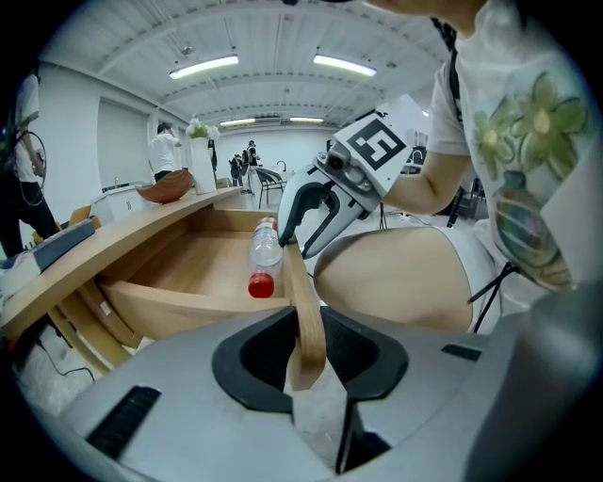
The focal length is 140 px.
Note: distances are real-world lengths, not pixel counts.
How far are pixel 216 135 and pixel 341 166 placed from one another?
666 mm

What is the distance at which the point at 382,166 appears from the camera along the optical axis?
0.135 m

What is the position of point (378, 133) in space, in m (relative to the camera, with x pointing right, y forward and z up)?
(0.084, 0.129, 0.123)

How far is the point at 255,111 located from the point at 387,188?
5.540m

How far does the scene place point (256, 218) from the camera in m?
0.402

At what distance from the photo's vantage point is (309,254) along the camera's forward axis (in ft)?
0.550

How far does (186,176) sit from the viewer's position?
385 millimetres

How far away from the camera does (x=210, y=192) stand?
1.710 ft

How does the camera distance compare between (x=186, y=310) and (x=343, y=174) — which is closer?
(x=186, y=310)

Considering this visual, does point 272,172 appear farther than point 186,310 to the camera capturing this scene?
Yes

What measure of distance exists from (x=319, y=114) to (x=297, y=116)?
80.3cm

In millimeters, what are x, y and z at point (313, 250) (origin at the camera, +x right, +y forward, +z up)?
(10, 167, -12)

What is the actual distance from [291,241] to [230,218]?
288mm

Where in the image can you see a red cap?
(261, 285)

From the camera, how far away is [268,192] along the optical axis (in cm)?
256.8

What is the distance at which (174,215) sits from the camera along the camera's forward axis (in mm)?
179

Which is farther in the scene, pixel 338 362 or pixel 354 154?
pixel 354 154

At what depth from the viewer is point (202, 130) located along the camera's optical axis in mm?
410
